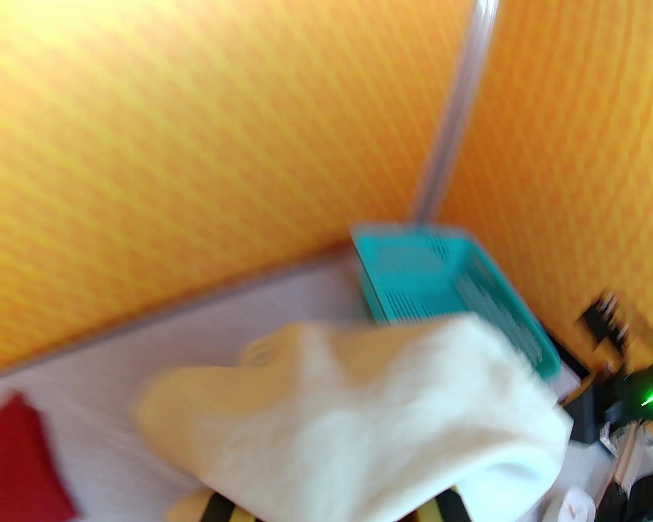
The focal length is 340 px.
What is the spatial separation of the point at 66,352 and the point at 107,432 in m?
0.162

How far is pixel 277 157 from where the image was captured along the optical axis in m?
0.492

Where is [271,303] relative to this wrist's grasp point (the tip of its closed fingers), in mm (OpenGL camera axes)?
(-84, -5, -470)

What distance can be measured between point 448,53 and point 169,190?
56.9cm

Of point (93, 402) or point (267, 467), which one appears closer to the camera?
point (267, 467)

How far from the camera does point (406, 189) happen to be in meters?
0.738

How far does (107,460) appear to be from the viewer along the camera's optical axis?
307mm

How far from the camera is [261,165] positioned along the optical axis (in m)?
0.486

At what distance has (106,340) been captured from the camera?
0.440 metres

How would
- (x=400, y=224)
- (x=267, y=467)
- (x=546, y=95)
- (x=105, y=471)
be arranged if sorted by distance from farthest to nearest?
(x=400, y=224) → (x=546, y=95) → (x=105, y=471) → (x=267, y=467)

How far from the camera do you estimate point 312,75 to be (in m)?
0.430

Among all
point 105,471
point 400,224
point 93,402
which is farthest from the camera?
point 400,224

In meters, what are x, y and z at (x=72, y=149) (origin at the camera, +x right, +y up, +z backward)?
(-0.298, 0.145, -0.289)

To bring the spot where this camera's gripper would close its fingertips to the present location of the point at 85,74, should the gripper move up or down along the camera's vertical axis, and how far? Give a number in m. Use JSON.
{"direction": "up", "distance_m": 0.264}

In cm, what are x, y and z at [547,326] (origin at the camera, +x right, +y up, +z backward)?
(48.8, -11.9, -62.8)

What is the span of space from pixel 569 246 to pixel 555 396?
11.42 inches

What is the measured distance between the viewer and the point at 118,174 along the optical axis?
35.1 centimetres

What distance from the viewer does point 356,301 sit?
599 millimetres

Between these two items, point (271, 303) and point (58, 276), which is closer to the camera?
point (58, 276)

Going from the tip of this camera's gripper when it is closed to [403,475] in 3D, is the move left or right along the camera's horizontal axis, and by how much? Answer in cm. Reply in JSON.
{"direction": "right", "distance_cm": 2.3}

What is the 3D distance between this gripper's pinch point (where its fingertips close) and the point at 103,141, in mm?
395

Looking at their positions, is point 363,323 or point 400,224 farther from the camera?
point 400,224

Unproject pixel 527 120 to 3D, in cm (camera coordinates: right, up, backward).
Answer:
(39.3, 29.7, -52.4)

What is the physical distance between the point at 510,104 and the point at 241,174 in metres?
0.531

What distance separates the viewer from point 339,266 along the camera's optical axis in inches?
26.06

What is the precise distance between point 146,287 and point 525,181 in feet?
2.360

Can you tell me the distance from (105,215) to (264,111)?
25.8 cm
